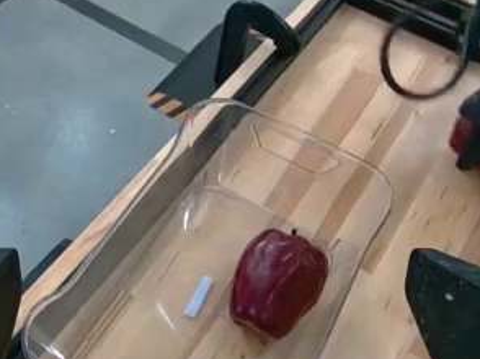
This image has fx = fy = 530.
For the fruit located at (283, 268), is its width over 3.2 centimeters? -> Yes
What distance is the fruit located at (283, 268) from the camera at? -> ~37 centimeters
